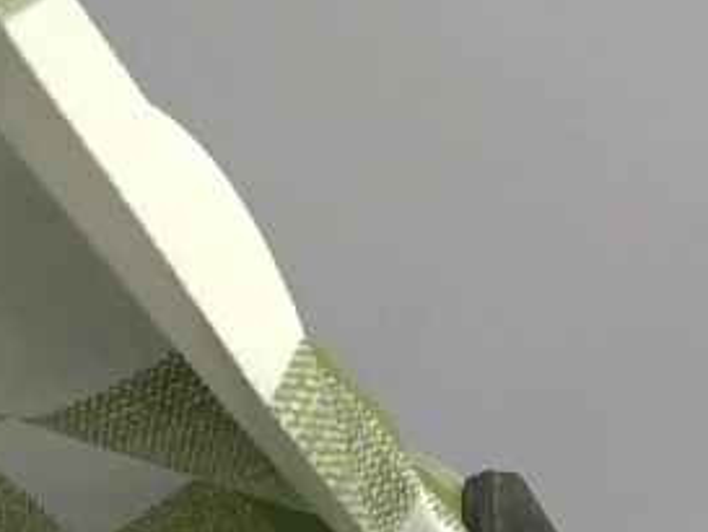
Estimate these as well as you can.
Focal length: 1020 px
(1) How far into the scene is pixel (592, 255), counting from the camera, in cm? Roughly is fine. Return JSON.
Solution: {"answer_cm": 46}
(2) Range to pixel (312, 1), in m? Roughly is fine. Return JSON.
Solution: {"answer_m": 0.36}
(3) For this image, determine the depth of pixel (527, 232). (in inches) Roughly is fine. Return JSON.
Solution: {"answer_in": 17}
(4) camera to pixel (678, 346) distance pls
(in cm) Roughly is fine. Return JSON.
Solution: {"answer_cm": 49}
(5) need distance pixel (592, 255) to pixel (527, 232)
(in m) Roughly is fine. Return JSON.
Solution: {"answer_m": 0.04}
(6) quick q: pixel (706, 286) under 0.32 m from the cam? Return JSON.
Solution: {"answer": false}
